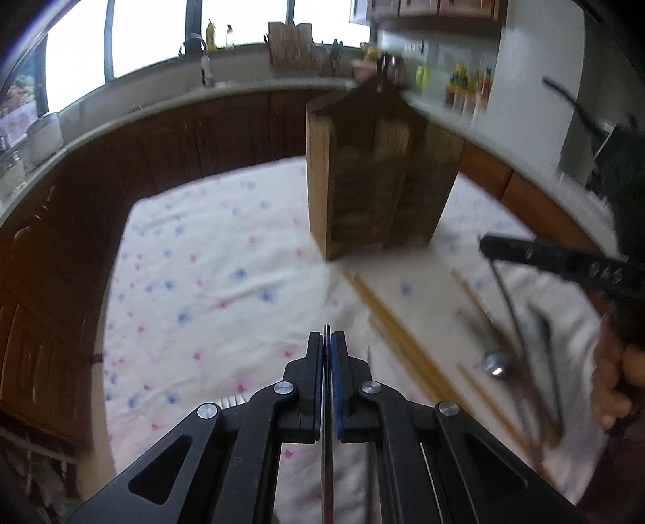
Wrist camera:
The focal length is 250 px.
the surface at column 181, row 143/the surface at column 542, row 207 farther from lens = the surface at column 181, row 143
the surface at column 427, row 172/the surface at column 253, row 154 closer to camera = the surface at column 427, row 172
estimated 3D distance, the surface at column 266, row 363 to the surface at column 253, row 154 = 0.98 meters
Euclidean the surface at column 137, row 373–the surface at column 181, row 143 = 1.01 meters
closer to camera (the surface at column 137, row 373 vs the surface at column 296, row 169) = the surface at column 137, row 373
the surface at column 266, row 363 camera range = 0.20 meters
